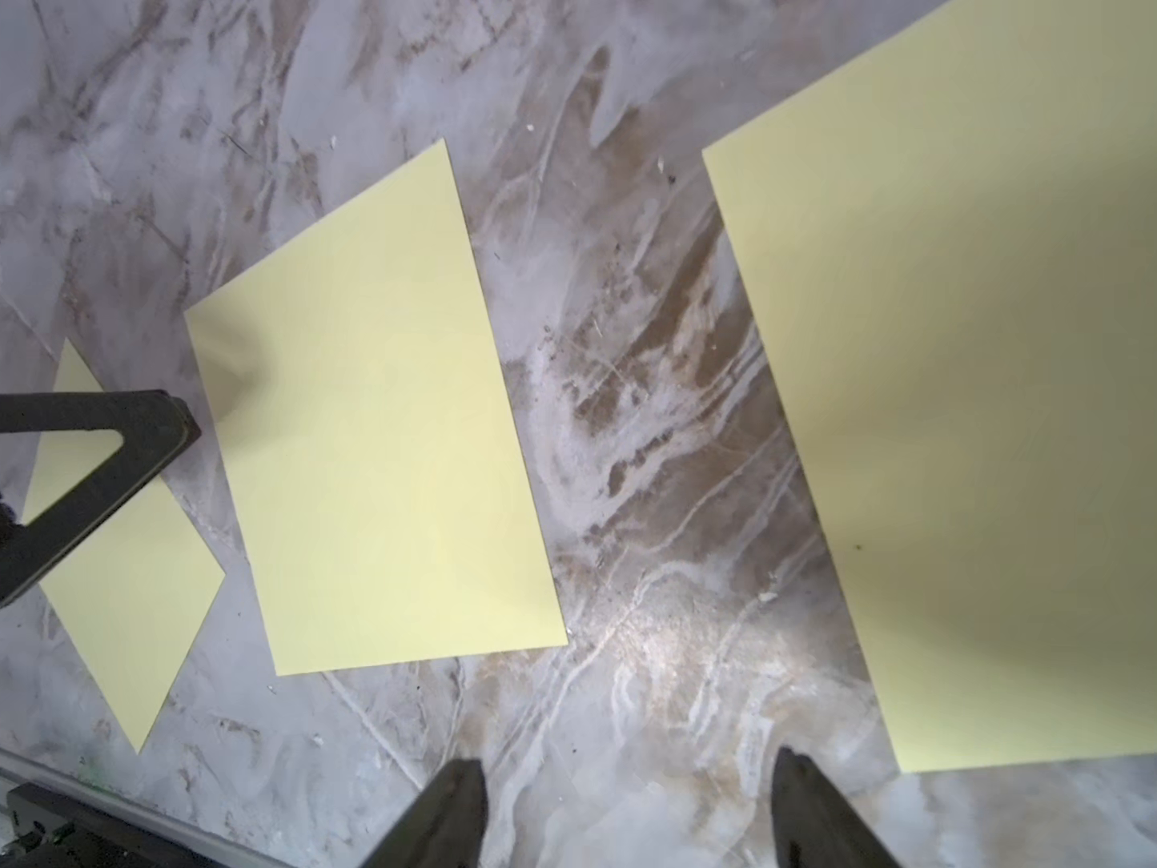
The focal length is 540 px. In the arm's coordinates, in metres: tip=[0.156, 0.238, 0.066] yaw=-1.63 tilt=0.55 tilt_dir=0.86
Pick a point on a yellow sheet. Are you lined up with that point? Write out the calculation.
Yellow sheet: pixel (1070, 222)
Spot straight below the gripper: (723, 654)
Offset right in the image ≈ 0.066 m
Offset up in the image ≈ 0.094 m
Image right, in the arm's axes = (cos(yaw), sin(yaw)) = (cos(-1.63), sin(-1.63)) = (-0.059, -0.998)
Image up, in the arm's axes = (-sin(yaw), cos(yaw)) = (0.998, -0.059)
Move = offset right · image right + offset up · image up = 0.066 · (-0.059, -0.998) + 0.094 · (0.998, -0.059) = (0.090, -0.071) m
Target = tip + move = (0.156, 0.238) + (0.090, -0.071) = (0.246, 0.167) m
Distance to move = √(0.090² + (-0.071)²) = 0.115 m
Lined up (within 0.02 m)? 0.115 ≥ 0.02, so no
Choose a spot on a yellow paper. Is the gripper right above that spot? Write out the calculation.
Yellow paper: pixel (131, 588)
Spot straight below the gripper: (723, 654)
Offset right in the image ≈ -0.298 m
Offset up in the image ≈ -0.028 m (as if seen from straight overhead; perspective puts the point's pixel above the landing spot)
Image right, in the arm's axes = (cos(yaw), sin(yaw)) = (cos(-1.63), sin(-1.63)) = (-0.059, -0.998)
Image up, in the arm's axes = (-sin(yaw), cos(yaw)) = (0.998, -0.059)
Move = offset right · image right + offset up · image up = -0.298 · (-0.059, -0.998) + (-0.028) · (0.998, -0.059) = (-0.010, 0.299) m
Target = tip + move = (0.156, 0.238) + (-0.010, 0.299) = (0.146, 0.537) m
Distance to move = √((-0.010)² + 0.299²) = 0.299 m
Lined up (within 0.02 m)? 0.299 ≥ 0.02, so no
